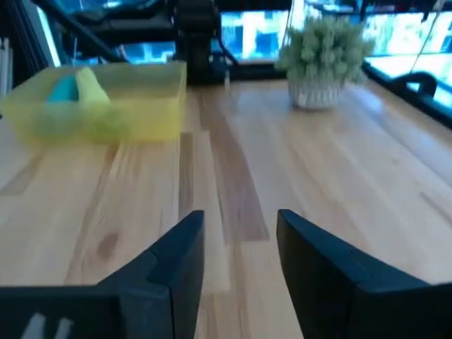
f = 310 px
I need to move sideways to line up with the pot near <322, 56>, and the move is six inches to the right.
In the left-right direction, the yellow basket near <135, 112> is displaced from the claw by five inches to the left.
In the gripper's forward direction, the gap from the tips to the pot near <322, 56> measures fifteen inches.
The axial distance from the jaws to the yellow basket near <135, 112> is thirteen inches.
